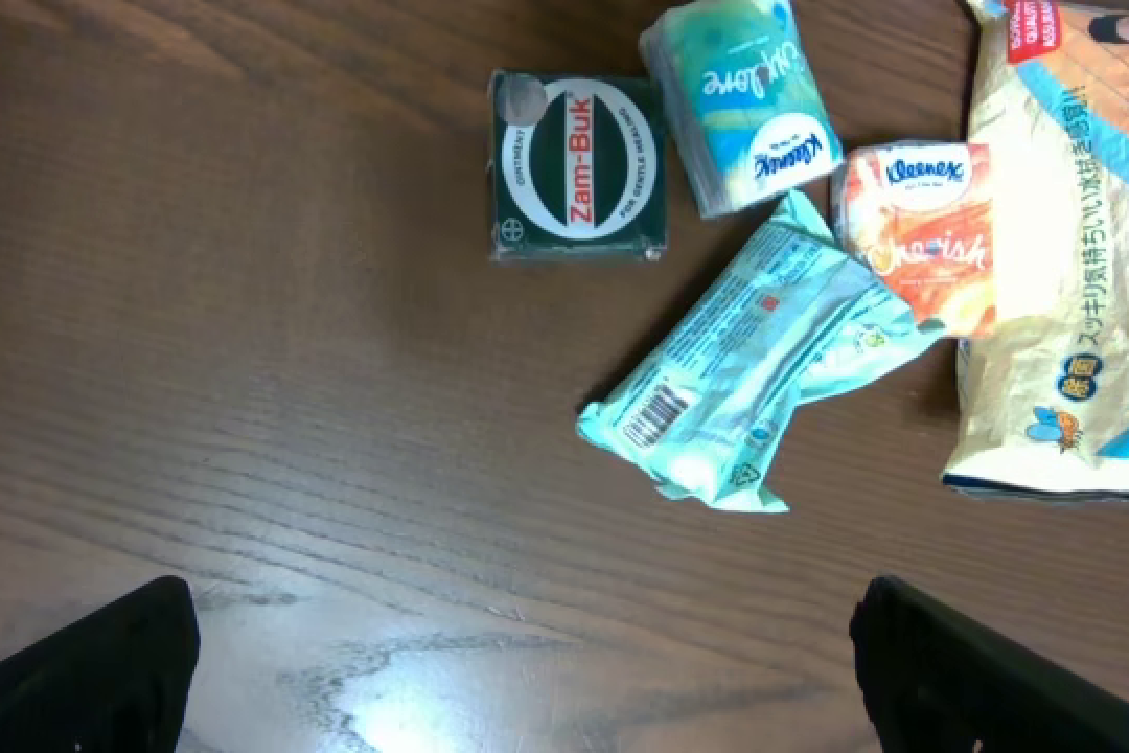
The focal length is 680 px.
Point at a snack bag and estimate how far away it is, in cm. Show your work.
Position in the image: (914, 185)
Edges: (840, 241), (992, 238)
Apparent size = √((992 − 840)² + (241 − 238)²) = 152 px
Actual size ≈ 5.4 cm
Distance from the camera = focal length × actual size ÷ apparent size = 680 × 5.4 ÷ 152 = 24.2 cm
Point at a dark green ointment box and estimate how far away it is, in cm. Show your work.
Position in the image: (580, 124)
Edges: (578, 76), (578, 258)
Apparent size = 258 − 76 = 182 px
Actual size ≈ 6.3 cm
Distance from the camera = focal length × actual size ÷ apparent size = 680 × 6.3 ÷ 182 = 23.5 cm
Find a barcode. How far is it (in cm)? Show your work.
Position in the image: (663, 408)
Edges: (631, 441), (675, 393)
Apparent size = √((675 − 631)² + (441 − 393)²) = 65 px
Actual size ≈ 2.3 cm
Distance from the camera = focal length × actual size ÷ apparent size = 680 × 2.3 ÷ 65 = 24.1 cm
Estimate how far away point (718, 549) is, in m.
0.276
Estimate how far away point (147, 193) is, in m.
0.243
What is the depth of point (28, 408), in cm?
24.0
